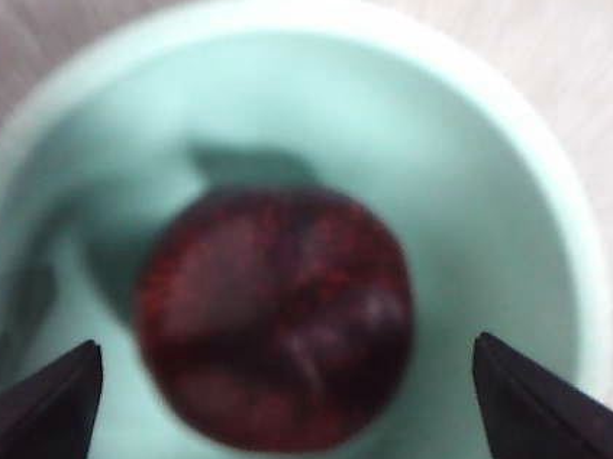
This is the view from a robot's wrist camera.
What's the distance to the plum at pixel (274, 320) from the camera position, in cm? It's 11.6 cm away.
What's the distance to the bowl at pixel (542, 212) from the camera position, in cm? It's 13.1 cm away.
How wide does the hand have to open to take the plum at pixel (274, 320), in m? About 0.053 m.
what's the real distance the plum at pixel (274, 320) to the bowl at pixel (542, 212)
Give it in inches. Somewhere around 2.3 in.
